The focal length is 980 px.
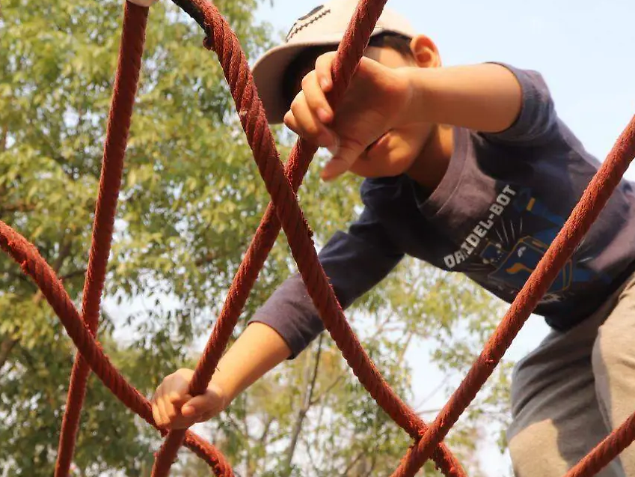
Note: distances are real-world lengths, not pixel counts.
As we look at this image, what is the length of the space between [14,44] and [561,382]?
382 centimetres

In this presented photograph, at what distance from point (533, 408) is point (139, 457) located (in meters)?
3.84

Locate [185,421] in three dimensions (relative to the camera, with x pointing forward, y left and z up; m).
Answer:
(1.03, 0.14, -0.19)

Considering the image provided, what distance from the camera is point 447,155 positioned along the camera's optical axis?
1.22 meters

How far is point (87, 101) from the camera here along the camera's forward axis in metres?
4.90

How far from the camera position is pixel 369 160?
3.81ft

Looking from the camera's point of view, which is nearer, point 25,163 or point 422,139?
point 422,139

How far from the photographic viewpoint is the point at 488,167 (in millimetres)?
1181

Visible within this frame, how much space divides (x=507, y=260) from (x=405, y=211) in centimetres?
16

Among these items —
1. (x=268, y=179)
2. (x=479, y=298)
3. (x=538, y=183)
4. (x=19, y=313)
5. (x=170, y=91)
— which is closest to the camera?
(x=268, y=179)

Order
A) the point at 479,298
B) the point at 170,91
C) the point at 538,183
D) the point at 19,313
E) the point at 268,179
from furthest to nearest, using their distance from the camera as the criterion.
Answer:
the point at 479,298 → the point at 170,91 → the point at 19,313 → the point at 538,183 → the point at 268,179

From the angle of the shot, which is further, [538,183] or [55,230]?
[55,230]

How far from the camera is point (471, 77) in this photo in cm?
89

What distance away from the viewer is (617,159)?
675 mm

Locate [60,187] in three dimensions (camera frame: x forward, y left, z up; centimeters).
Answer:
(450, 116, 23)

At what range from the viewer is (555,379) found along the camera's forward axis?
138 cm

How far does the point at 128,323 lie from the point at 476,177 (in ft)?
13.0

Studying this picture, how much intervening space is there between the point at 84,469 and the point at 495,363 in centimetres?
434

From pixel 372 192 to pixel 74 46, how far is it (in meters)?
3.54

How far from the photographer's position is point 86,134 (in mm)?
5044

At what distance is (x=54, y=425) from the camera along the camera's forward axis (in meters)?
4.70

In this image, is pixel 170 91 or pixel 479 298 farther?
pixel 479 298

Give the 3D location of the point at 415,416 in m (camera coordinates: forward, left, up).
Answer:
(0.91, -0.09, -0.17)
